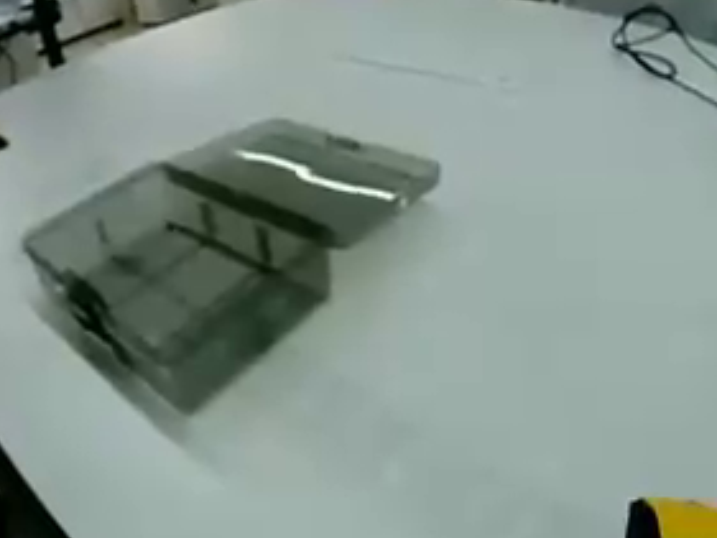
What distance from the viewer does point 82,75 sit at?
2.436 feet

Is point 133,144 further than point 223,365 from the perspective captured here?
Yes

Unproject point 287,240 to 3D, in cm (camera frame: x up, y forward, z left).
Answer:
(1.6, 30.9, 4.1)

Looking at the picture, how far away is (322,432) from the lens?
0.239 m

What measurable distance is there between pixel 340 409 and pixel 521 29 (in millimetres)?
783

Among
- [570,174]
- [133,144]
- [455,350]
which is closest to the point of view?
[455,350]

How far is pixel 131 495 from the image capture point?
209 millimetres

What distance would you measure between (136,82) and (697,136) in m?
0.705

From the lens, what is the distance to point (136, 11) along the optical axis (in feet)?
14.382

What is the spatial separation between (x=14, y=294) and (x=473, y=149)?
1.264ft

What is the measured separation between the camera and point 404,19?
87.4 centimetres

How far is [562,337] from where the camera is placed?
279mm

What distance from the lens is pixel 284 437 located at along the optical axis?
0.777 feet

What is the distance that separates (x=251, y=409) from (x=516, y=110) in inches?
16.50

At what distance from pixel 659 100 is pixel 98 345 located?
25.21 inches

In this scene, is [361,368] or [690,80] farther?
[690,80]

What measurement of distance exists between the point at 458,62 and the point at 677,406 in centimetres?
53.9

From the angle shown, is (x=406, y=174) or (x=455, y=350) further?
(x=406, y=174)

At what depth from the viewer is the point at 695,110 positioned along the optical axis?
1.791 feet

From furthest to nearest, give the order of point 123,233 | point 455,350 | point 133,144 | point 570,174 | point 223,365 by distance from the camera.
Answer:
1. point 133,144
2. point 570,174
3. point 123,233
4. point 455,350
5. point 223,365

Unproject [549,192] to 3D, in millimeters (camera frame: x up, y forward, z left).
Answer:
(58, 396, -148)

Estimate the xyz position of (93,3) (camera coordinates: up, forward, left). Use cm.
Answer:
(244.9, 408.3, 239.3)

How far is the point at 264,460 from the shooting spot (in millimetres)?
227
